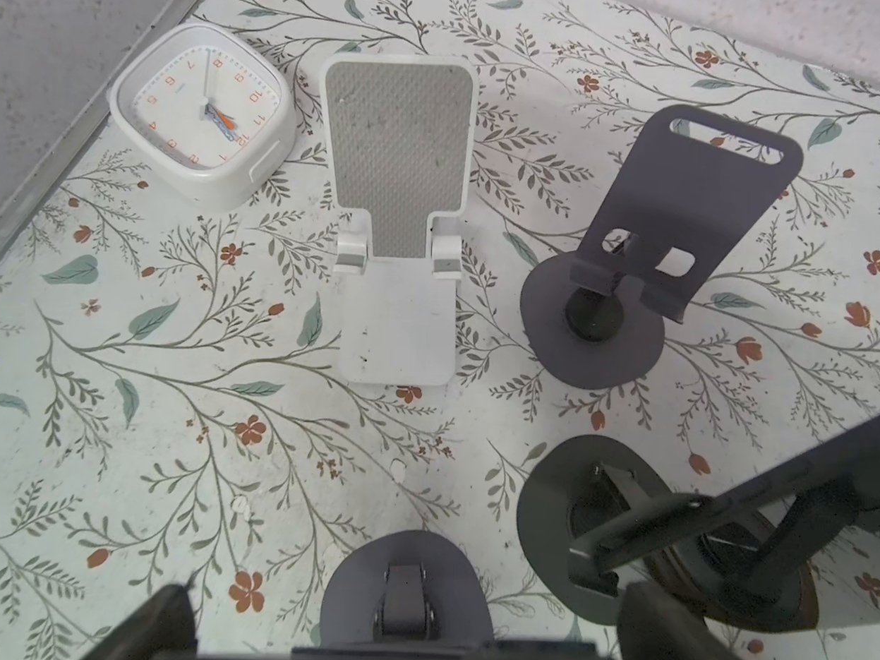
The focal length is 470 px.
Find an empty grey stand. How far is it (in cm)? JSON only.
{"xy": [677, 213], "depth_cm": 20.1}
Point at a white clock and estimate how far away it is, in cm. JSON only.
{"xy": [204, 110], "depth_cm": 28.7}
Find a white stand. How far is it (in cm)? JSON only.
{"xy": [398, 162], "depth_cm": 21.3}
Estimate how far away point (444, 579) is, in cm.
23.5
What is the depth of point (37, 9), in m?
0.332
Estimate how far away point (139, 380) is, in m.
0.269
